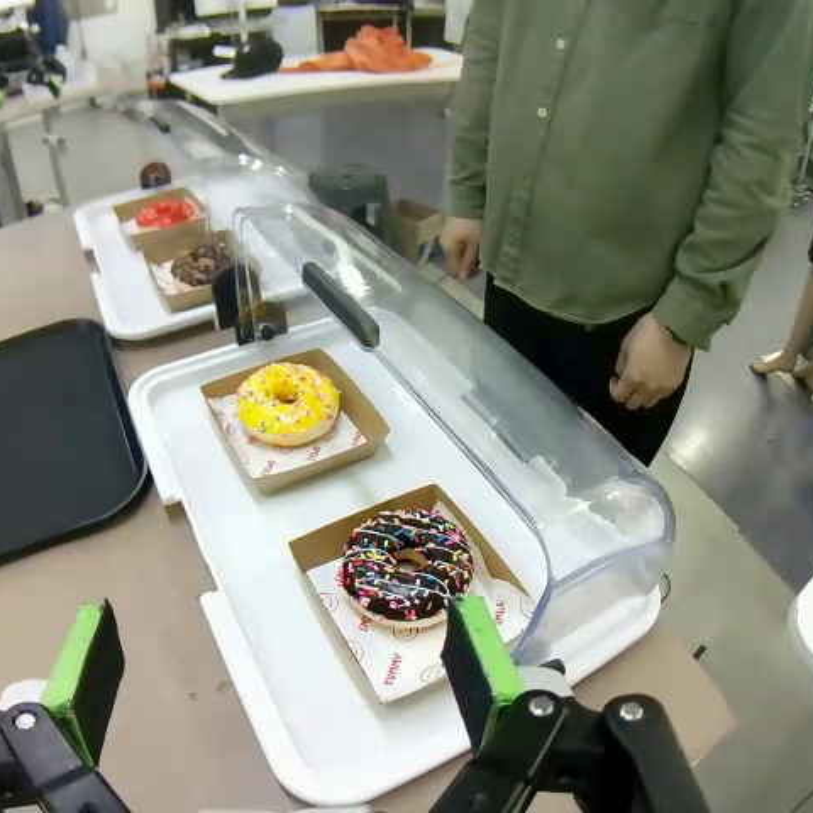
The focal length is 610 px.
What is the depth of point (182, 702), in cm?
38.3
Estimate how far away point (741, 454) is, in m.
1.45
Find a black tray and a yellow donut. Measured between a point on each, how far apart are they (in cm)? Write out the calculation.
Black tray: pixel (21, 456), depth: about 56.4 cm
Yellow donut: pixel (288, 405), depth: about 56.8 cm
Gap in the image plane: about 27.5 cm
Depth gap = 56.8 - 56.4 = 0.4 cm
Distance = sqrt(gap in the image plane^2 + depth gap^2) = sqrt(27.5^2 + 0.4^2) = 27.5 cm
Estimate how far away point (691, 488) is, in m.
1.36
